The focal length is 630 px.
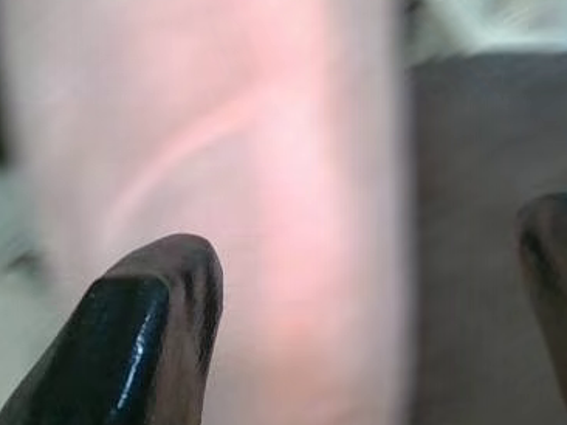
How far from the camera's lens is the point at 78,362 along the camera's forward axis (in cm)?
6.2

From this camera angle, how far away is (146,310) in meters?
0.067

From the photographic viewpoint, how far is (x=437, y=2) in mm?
949

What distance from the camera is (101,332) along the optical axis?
2.57 inches

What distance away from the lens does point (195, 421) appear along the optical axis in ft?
0.265

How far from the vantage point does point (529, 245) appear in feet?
0.306

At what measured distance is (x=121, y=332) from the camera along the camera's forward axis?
2.53 inches

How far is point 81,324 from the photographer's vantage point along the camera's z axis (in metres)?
0.068
